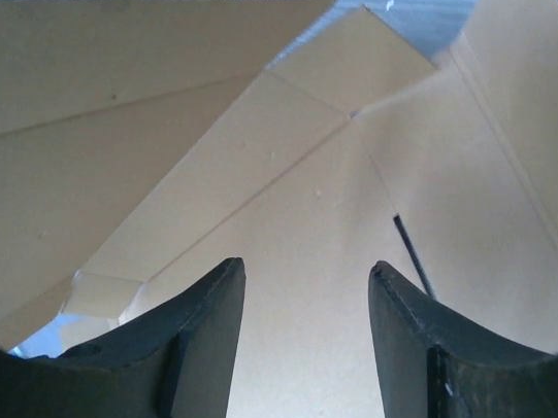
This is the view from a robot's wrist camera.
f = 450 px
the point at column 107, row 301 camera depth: 37.5 cm
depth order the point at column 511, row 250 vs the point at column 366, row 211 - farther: The point at column 366, row 211
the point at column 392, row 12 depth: 23.8 cm
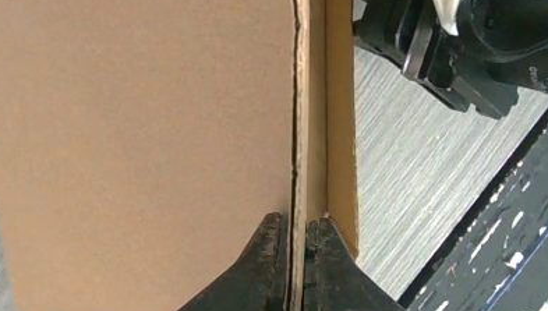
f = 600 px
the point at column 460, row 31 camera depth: 19.9 cm
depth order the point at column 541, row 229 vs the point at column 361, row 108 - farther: The point at column 541, row 229
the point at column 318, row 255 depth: 10.8 cm
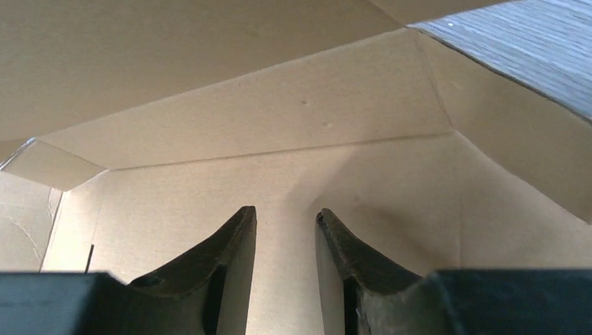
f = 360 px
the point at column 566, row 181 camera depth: 13.0 cm
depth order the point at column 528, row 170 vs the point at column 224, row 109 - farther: The point at column 224, row 109
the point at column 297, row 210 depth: 18.7 cm
